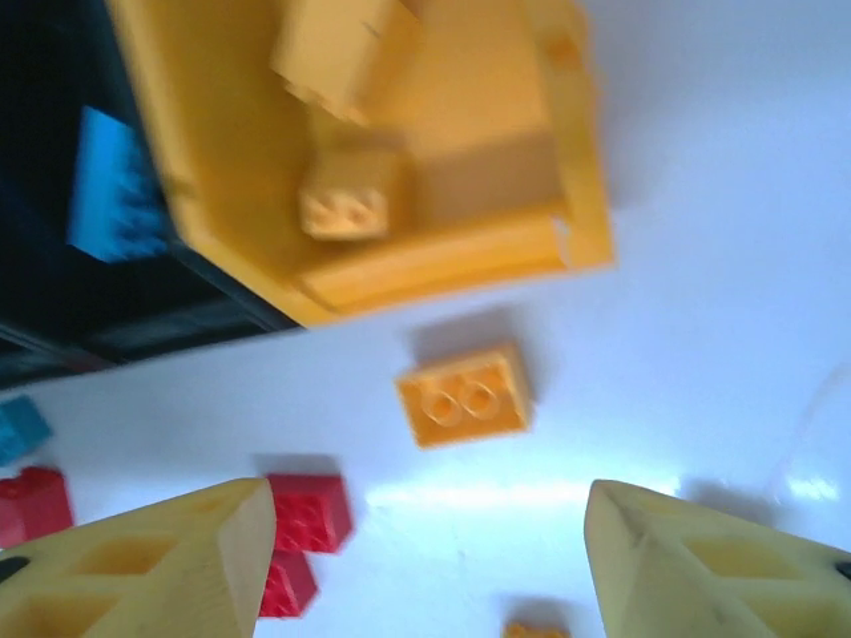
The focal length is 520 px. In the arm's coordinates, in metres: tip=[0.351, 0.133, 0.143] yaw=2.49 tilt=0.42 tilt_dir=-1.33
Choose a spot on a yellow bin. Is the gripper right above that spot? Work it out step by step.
Yellow bin: pixel (439, 259)
Going straight down, the gripper lands at: (532, 340)
Gap right in the image ≈ -0.027 m
Gap up in the image ≈ 0.035 m
Image right, in the arm's axes = (cos(yaw), sin(yaw)) = (cos(2.49), sin(2.49)) = (-0.795, 0.606)
Image up, in the arm's axes = (-sin(yaw), cos(yaw)) = (-0.606, -0.795)
Move = gap right × image right + gap up × image up = -0.027 × (-0.795, 0.606) + 0.035 × (-0.606, -0.795) = (0.000, -0.044) m
Goal = tip + move = (0.351, 0.133) + (0.000, -0.044) = (0.351, 0.089) m
Length of the move = √(0.000² + (-0.044)²) = 0.044 m
Lined up (within 0.02 m)? 0.044 ≥ 0.02, so no
